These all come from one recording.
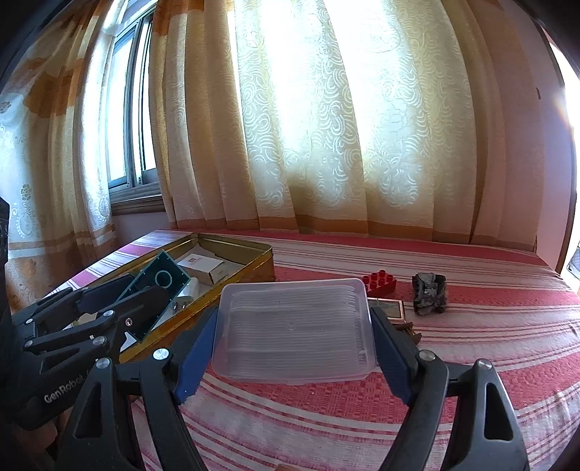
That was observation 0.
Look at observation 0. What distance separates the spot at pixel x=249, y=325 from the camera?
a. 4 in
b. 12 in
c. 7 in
a. 4 in
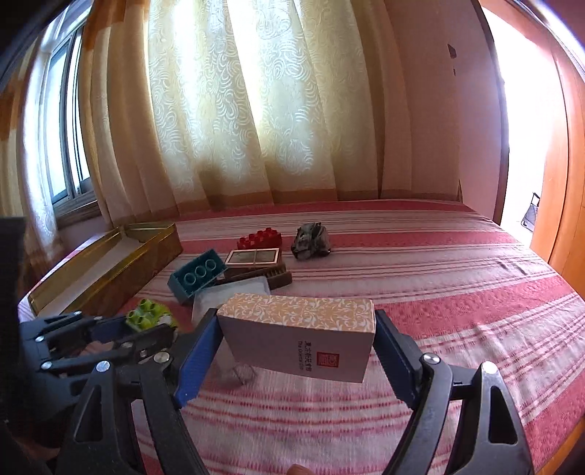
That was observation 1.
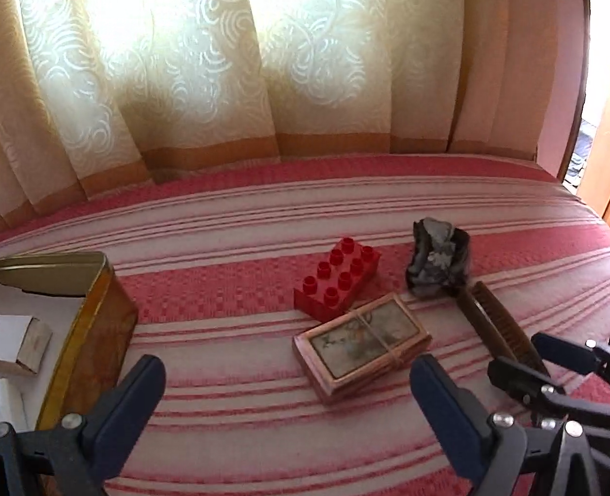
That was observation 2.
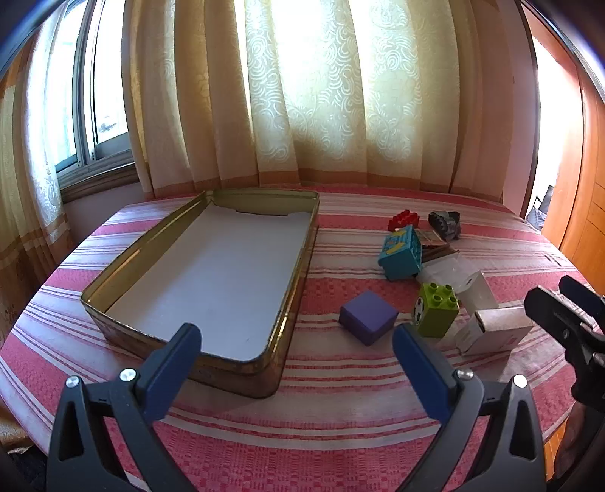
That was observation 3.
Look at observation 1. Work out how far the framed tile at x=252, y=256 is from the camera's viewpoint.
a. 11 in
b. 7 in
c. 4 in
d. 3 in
a. 11 in
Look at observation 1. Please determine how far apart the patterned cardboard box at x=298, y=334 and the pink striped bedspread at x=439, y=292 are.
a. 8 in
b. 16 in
a. 8 in
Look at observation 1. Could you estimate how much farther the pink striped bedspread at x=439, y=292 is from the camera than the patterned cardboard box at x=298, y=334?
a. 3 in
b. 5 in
b. 5 in
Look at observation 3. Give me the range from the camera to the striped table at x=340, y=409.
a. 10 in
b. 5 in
b. 5 in
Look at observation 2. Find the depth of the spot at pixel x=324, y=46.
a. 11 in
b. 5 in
a. 11 in
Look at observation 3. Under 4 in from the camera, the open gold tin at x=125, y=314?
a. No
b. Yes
a. No
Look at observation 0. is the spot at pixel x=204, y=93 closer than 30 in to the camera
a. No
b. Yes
b. Yes
